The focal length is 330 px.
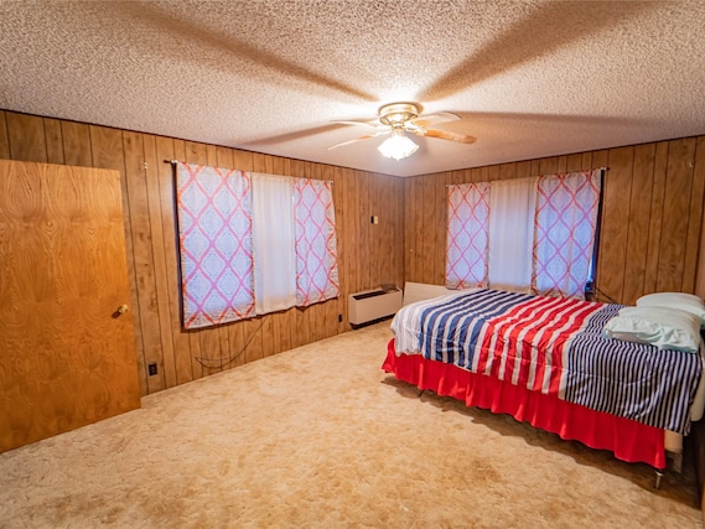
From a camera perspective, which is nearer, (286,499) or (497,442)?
(286,499)

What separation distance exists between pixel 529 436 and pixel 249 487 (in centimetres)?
191

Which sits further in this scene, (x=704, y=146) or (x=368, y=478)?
(x=704, y=146)

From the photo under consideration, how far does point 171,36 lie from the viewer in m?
1.48

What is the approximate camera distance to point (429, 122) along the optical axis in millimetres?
2486

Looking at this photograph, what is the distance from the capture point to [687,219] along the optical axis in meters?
3.29

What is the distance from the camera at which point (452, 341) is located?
270 cm

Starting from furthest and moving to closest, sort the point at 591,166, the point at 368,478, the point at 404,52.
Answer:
the point at 591,166
the point at 368,478
the point at 404,52

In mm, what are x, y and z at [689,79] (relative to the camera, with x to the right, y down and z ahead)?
(1932, -1060, 1944)

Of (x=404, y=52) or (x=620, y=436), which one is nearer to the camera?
(x=404, y=52)

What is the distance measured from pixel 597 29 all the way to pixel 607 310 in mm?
2488

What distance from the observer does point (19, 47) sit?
151 centimetres

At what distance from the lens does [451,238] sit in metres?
4.95

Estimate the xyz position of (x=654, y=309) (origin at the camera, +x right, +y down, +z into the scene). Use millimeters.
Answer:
(2099, 309, 2351)

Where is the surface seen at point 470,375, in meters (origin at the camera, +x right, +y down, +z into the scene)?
(0.94, 0.89, 2.68)

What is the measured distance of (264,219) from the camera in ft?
12.2

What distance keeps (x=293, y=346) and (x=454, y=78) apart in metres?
3.34

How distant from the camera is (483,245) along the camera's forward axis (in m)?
4.63

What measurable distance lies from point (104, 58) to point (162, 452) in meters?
2.36

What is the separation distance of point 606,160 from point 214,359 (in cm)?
471

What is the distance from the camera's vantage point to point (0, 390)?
7.23 feet

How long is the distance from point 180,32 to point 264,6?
444 millimetres

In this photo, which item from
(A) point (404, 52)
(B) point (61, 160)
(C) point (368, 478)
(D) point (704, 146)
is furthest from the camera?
(D) point (704, 146)
